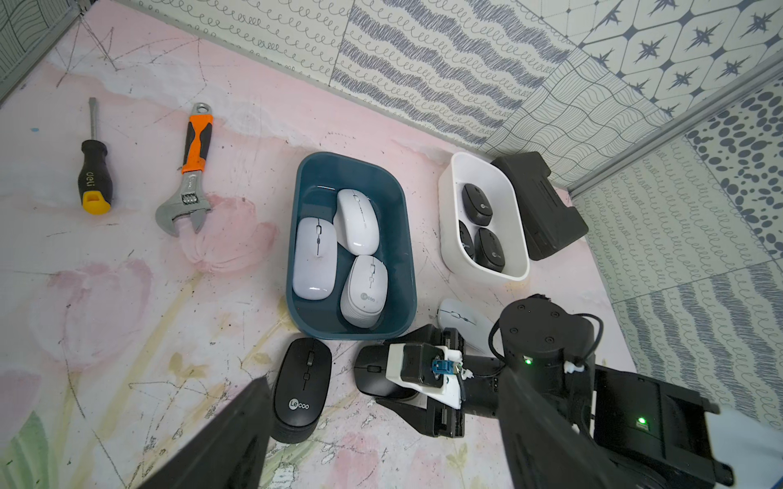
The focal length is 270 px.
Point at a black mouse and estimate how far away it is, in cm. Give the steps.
Position in the image: (306, 369)
Opposite edges: (275, 385), (325, 396)
Size in the image = sqrt((325 - 275)^2 + (396 - 385)^2) = 51 px
Real size ≈ 5.5 cm
Distance = focal length * real size / size in the image = 270 * 5.5 / 51 = 29.1 cm
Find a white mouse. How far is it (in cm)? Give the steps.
Position in the image: (316, 238)
Opposite edges: (312, 299), (319, 218)
Size in the image = sqrt((319 - 312)^2 + (299 - 218)^2) = 81 px
Real size ≈ 10.7 cm
Distance = focal length * real size / size in the image = 270 * 10.7 / 81 = 35.7 cm
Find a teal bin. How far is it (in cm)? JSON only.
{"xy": [330, 172], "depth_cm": 42.2}
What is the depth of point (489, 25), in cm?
49.5
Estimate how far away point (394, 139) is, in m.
0.581
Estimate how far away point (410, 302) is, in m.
0.365
